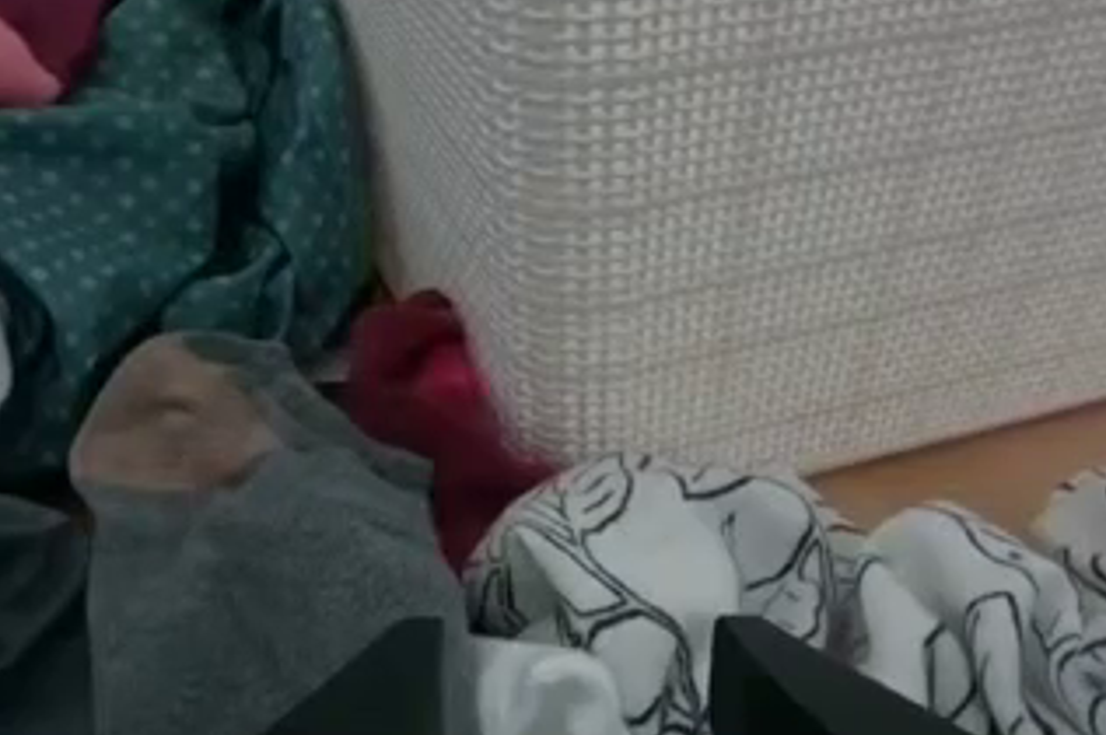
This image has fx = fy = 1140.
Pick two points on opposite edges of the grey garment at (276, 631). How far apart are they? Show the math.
Real size: about 6.6 cm
Opposite edges: (94, 645), (461, 618)
Size in the image = sqrt((461 - 94)^2 + (645 - 618)^2) = 368 px
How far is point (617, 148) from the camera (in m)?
0.217
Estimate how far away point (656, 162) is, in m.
0.221
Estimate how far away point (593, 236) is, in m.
0.230
